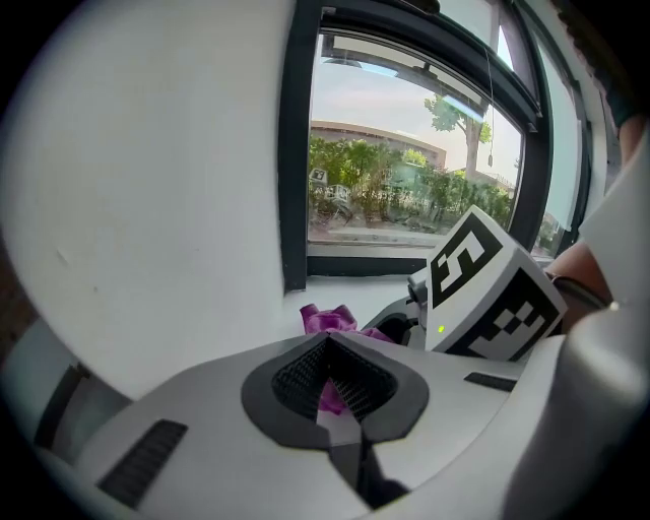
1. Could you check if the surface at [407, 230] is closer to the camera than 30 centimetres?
No.
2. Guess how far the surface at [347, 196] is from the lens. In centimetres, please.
~36.8 centimetres.
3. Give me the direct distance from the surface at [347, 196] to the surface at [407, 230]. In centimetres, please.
~20.2 centimetres.
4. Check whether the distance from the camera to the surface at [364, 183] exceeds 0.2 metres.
Yes.
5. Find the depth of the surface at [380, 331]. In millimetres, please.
~151 millimetres.
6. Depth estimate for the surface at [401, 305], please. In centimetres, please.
~15.2 centimetres.
